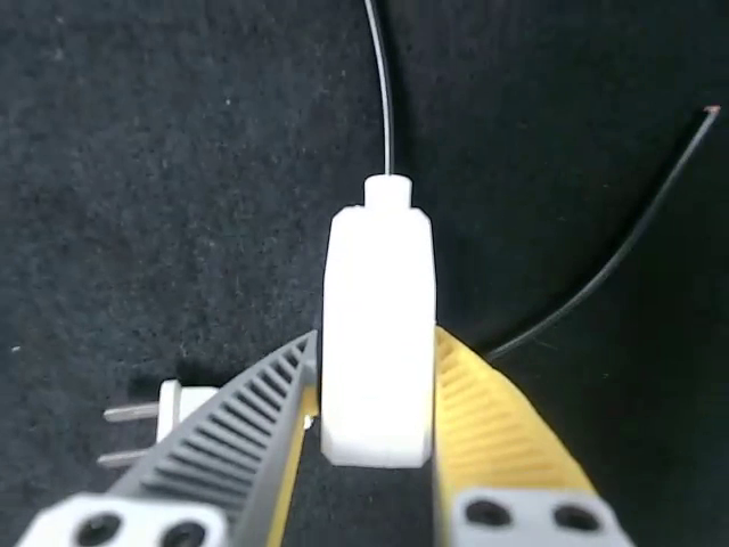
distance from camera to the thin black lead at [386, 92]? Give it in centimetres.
11.9

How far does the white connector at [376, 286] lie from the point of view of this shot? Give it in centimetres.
10.4

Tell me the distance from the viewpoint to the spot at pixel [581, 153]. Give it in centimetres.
12.7

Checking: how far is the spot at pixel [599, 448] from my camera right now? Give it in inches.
6.1

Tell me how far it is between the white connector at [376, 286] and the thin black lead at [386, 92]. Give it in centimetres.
4.7

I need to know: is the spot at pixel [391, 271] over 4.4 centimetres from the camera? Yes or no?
yes

